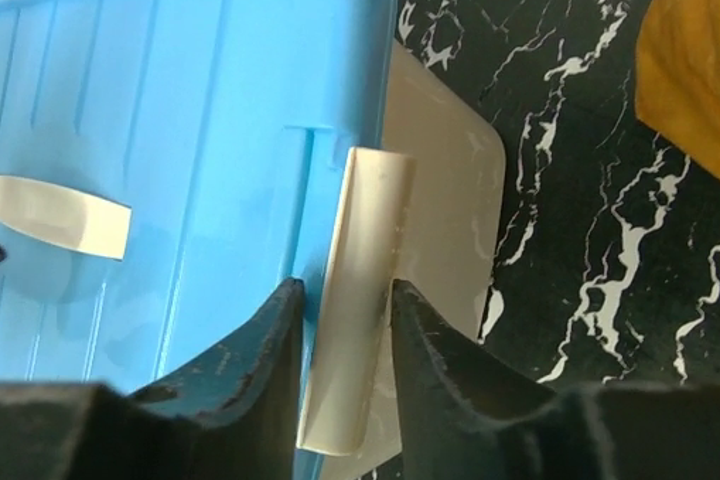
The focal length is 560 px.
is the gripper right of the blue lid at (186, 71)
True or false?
true
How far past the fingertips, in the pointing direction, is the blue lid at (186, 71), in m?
about 0.085 m
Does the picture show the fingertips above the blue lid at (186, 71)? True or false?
false
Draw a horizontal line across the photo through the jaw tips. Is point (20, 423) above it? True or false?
false
